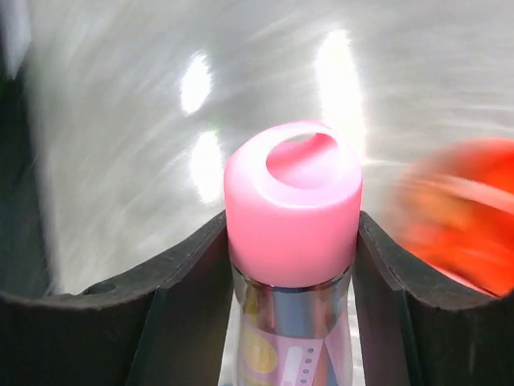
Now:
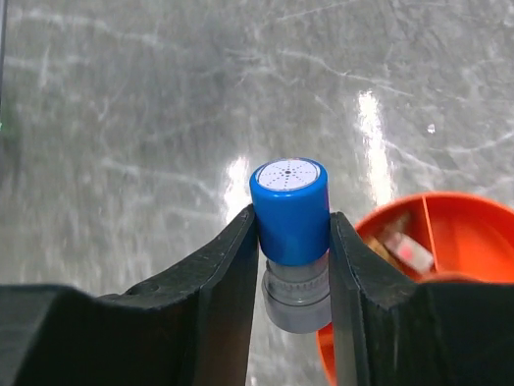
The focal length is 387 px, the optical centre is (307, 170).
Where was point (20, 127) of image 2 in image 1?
[57, 88]
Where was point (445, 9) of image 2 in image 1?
out of view
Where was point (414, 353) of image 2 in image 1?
on the gripper
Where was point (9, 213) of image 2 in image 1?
[62, 178]
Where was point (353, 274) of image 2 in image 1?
on the gripper
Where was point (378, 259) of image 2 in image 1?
on the gripper
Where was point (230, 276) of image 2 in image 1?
on the gripper
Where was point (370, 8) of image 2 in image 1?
out of view
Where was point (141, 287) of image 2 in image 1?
on the gripper
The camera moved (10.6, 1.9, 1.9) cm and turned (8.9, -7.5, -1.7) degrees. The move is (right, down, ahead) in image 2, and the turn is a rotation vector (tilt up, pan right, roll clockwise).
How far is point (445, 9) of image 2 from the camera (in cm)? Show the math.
In image 1: out of view, so can't triangulate
Depth ~ 35.1 cm
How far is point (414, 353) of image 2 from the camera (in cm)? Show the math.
In image 1: it moves with the camera, so can't triangulate
Depth ~ 3.4 cm
